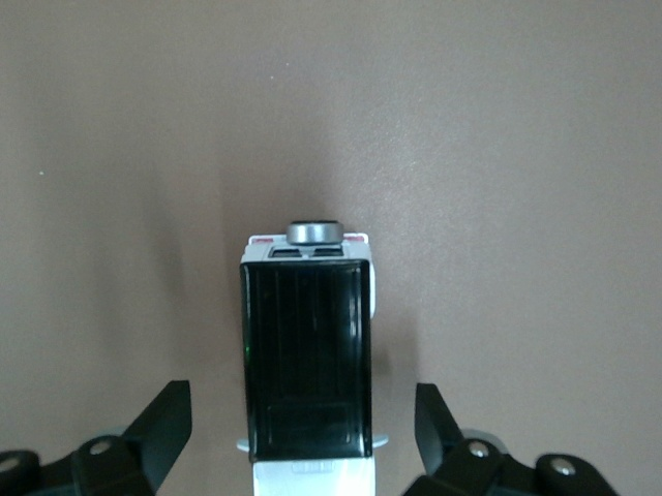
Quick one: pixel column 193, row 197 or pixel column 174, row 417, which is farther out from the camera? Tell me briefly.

Pixel column 193, row 197 sits farther back.

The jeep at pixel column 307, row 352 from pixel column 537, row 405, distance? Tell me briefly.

About 12.8 centimetres.

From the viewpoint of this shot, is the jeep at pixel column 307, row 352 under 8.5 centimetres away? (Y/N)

N

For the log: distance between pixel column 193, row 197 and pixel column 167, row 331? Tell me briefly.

I get 6.2 centimetres.

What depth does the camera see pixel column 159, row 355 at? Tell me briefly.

Depth: 18.1 centimetres.

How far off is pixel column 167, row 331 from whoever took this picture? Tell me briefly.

It's 18.1 centimetres away.

